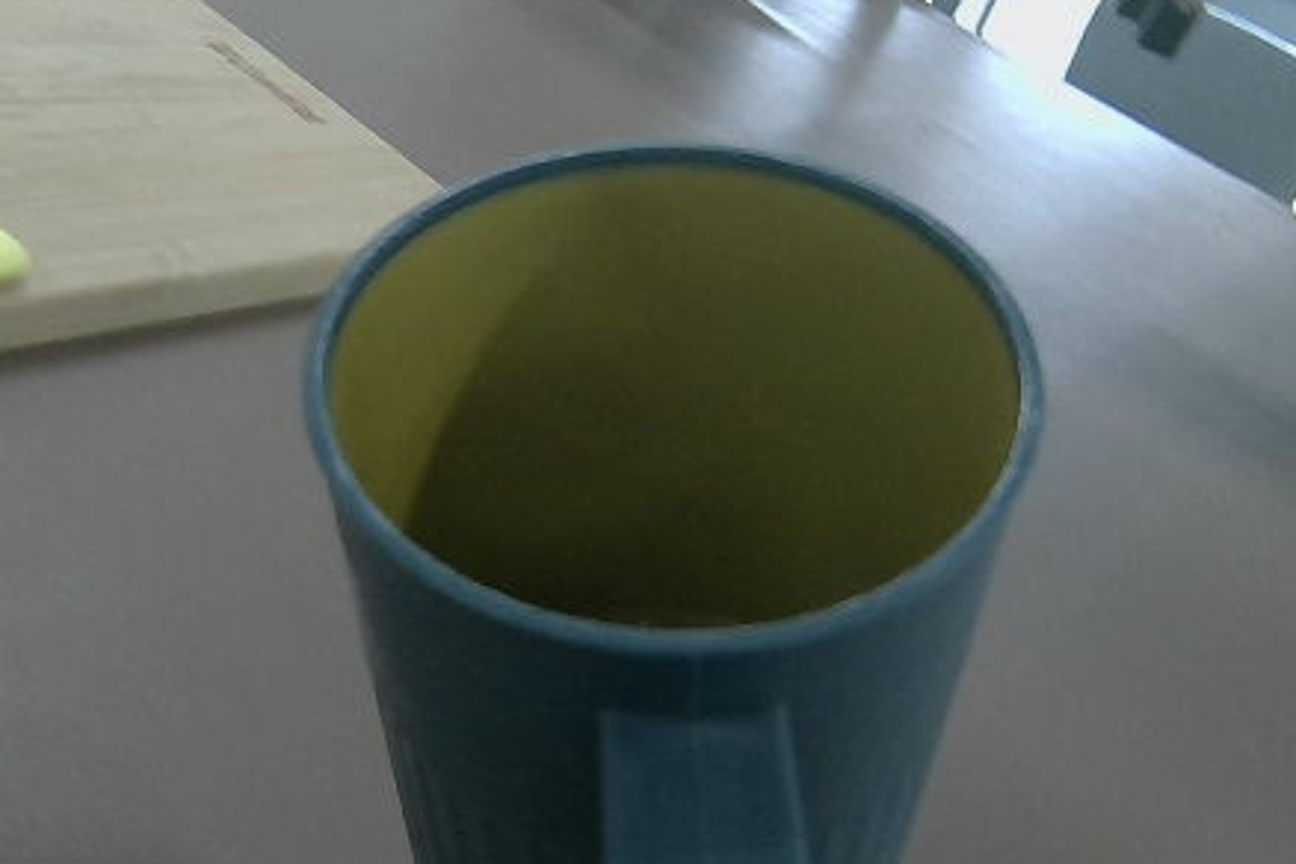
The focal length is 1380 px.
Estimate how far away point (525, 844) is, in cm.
14.6
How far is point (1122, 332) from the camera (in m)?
0.760
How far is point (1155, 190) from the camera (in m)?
1.097
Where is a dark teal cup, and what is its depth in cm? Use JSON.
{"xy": [646, 735], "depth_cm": 12.3}
